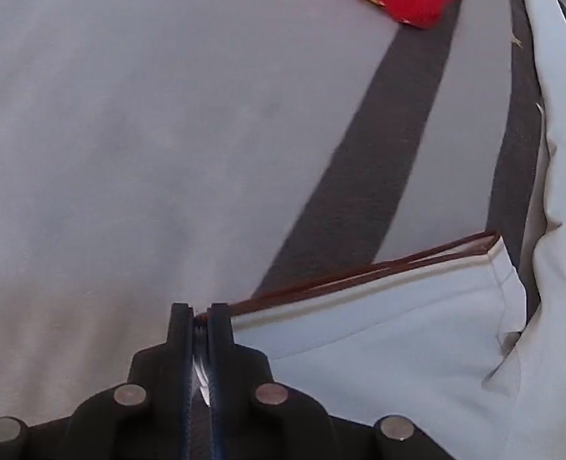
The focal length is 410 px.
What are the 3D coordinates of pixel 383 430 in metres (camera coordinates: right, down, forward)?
(0.021, 0.038, 0.071)

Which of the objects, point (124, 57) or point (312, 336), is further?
point (124, 57)

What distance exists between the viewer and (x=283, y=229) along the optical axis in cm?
18.6

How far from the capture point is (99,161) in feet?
0.540

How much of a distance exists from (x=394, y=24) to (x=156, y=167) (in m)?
0.203

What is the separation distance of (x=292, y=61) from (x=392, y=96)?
0.066m

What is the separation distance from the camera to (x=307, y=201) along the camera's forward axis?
194mm

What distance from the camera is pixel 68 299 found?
143 millimetres

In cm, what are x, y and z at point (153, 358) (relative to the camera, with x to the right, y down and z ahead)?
(-2.9, 3.0, 8.7)

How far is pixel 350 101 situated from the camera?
0.728ft

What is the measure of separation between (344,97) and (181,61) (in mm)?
93

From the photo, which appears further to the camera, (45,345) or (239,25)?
(239,25)

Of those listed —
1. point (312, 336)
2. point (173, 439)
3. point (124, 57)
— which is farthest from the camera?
point (124, 57)

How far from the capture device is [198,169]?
182mm

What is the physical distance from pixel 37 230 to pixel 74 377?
0.063 metres

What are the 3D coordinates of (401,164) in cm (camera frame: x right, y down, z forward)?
(6.8, -3.6, 22.2)

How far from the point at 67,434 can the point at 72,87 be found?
0.544 ft

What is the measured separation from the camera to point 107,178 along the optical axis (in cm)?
16.4

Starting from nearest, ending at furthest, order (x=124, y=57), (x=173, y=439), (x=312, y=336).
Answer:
(x=173, y=439), (x=312, y=336), (x=124, y=57)

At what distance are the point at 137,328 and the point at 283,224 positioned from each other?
79 millimetres

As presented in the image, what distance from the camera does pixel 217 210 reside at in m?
0.179

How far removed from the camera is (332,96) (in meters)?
0.219
